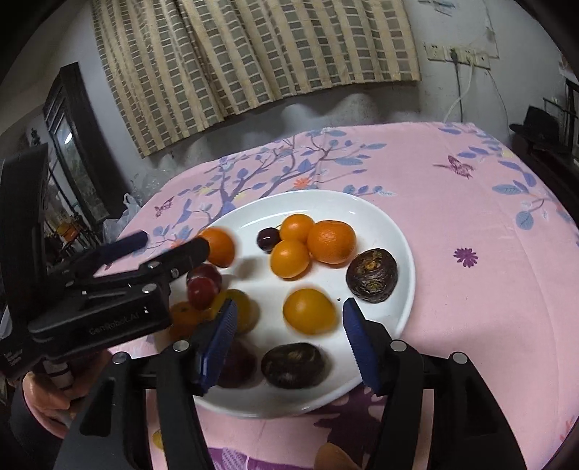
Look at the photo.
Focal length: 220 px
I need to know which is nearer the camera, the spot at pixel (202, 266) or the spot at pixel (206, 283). The spot at pixel (206, 283) is closer to the camera.
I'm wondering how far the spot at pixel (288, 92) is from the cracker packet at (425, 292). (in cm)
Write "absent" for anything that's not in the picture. absent
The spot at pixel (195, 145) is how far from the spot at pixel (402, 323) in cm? Estimated: 120 centimeters.
